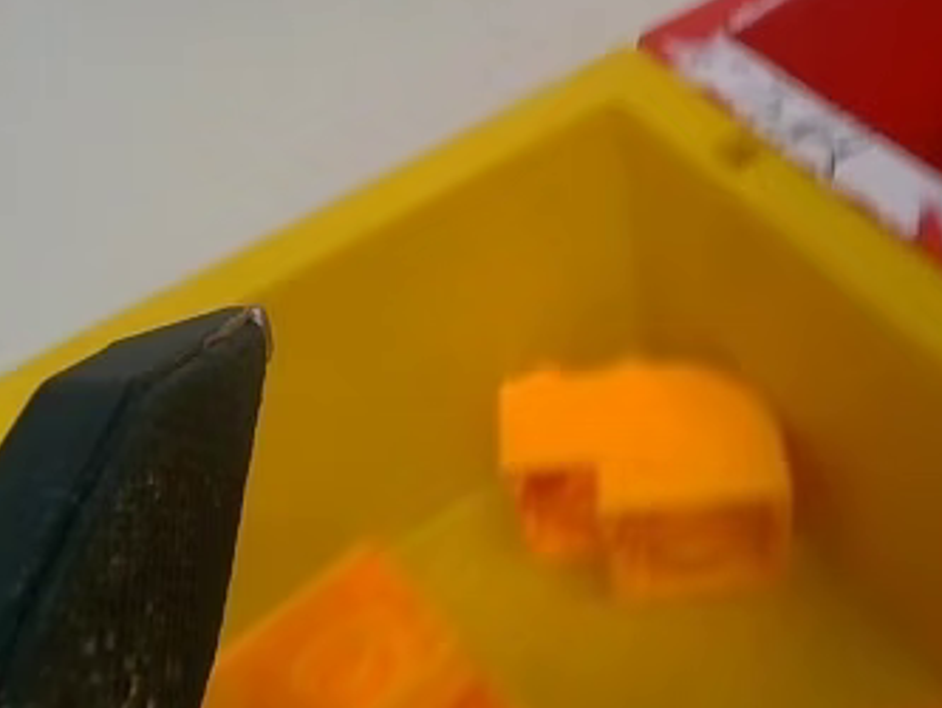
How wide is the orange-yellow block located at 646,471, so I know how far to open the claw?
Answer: 4.7 cm
